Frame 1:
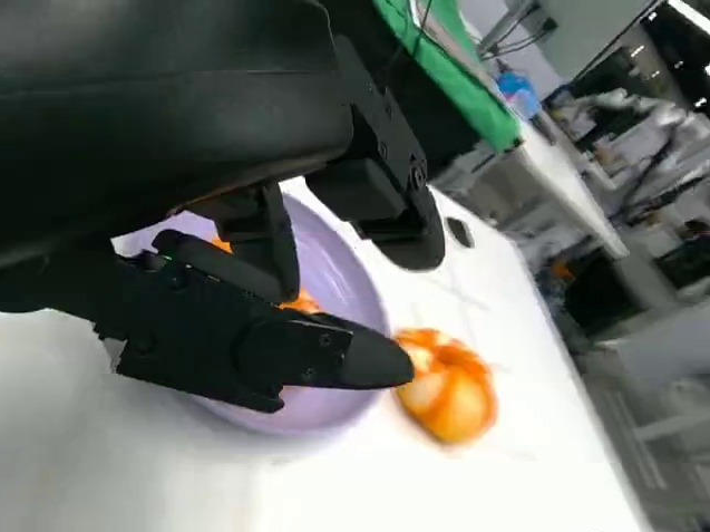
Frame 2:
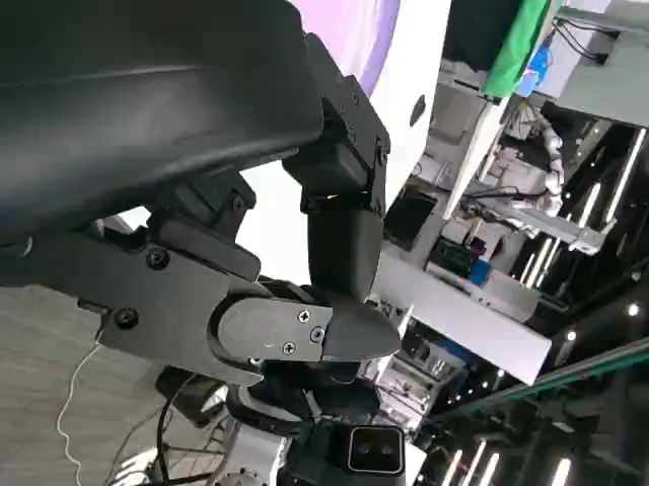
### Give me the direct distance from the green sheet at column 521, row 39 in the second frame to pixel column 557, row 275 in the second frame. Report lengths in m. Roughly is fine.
The direct distance between the green sheet at column 521, row 39 in the second frame and pixel column 557, row 275 in the second frame works out to 4.62 m.

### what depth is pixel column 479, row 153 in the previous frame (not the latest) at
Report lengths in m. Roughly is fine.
As far as I can tell, pixel column 479, row 153 in the previous frame (not the latest) is 1.01 m from the camera.

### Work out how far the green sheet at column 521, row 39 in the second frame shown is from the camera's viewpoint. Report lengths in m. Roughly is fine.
Relative to the camera, the green sheet at column 521, row 39 in the second frame shown sits at a depth of 0.88 m.

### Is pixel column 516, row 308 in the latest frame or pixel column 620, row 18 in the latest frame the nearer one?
Between pixel column 516, row 308 in the latest frame and pixel column 620, row 18 in the latest frame, the one more in the foreground is pixel column 620, row 18 in the latest frame.

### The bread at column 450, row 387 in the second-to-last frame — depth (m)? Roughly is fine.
From where the picture was taken, the bread at column 450, row 387 in the second-to-last frame is about 0.34 m away.

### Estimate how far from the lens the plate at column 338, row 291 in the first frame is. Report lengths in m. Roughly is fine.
The camera's distance to the plate at column 338, row 291 in the first frame comes out to 0.37 m.

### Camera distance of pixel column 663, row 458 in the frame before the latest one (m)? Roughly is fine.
Relative to the camera, pixel column 663, row 458 in the frame before the latest one sits at a depth of 2.69 m.

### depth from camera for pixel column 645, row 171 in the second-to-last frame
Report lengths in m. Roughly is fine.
As far as I can tell, pixel column 645, row 171 in the second-to-last frame is 2.24 m from the camera.

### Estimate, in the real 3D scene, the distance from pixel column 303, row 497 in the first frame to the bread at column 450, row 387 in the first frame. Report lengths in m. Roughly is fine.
Measured in 3D, the distance from pixel column 303, row 497 in the first frame to the bread at column 450, row 387 in the first frame is 0.14 m.

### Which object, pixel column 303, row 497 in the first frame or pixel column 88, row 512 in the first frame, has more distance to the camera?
Seen from the camera, of pixel column 303, row 497 in the first frame and pixel column 88, row 512 in the first frame the further one is pixel column 303, row 497 in the first frame.

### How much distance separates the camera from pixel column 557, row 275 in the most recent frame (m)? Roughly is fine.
Along the camera's viewing axis, pixel column 557, row 275 in the most recent frame is 4.78 m out.

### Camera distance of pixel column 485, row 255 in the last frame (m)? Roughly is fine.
Pixel column 485, row 255 in the last frame sits 5.07 m from the camera.

